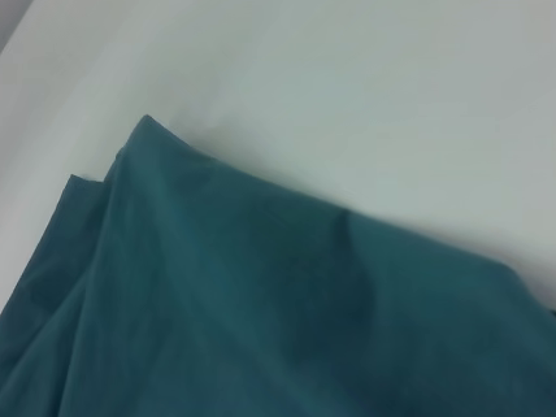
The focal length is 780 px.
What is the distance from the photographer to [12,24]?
2.610 ft

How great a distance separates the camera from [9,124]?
2.210 ft

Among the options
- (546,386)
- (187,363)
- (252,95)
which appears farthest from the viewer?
(252,95)

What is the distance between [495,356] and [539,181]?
71 millimetres

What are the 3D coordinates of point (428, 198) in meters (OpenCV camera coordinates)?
(0.063, -0.004, 0.334)

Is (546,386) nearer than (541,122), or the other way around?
(546,386)

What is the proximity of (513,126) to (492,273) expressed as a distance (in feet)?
0.217

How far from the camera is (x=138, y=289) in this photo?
42.0 cm

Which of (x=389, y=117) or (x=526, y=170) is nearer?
(x=526, y=170)

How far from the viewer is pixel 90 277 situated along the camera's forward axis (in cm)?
45.5

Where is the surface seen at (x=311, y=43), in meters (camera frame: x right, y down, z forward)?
(0.018, -0.092, 0.437)

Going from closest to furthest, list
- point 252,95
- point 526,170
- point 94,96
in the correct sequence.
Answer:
point 526,170 < point 252,95 < point 94,96

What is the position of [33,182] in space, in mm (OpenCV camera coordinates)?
(-185, -20, 591)

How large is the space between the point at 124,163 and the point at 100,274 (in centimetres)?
6.6

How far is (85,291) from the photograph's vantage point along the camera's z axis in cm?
45.7

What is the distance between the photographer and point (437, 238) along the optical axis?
12.67 inches

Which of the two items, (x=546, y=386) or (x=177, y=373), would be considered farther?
(x=177, y=373)

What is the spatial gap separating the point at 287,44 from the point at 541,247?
21.4cm

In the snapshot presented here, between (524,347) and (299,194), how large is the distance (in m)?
0.141

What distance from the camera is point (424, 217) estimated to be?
0.331m

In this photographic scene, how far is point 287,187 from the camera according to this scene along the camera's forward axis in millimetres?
396

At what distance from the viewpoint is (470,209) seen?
0.318m

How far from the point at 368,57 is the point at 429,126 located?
0.066 meters
